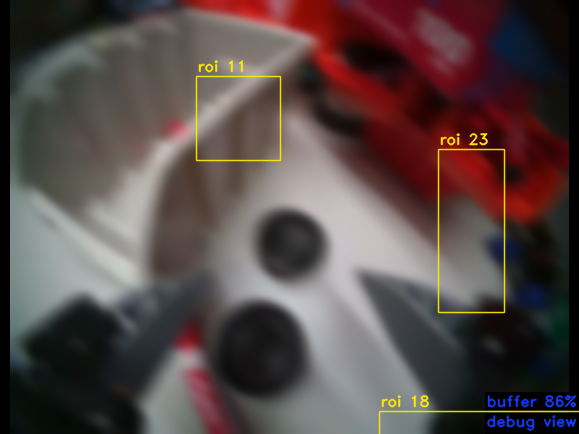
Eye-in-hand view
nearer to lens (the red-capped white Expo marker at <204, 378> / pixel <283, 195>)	the red-capped white Expo marker at <204, 378>
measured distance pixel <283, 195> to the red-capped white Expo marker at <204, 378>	17.3 cm
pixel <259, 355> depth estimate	13.2 cm
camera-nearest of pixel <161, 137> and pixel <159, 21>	pixel <159, 21>
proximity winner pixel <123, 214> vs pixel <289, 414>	pixel <289, 414>
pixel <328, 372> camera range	14.7 cm
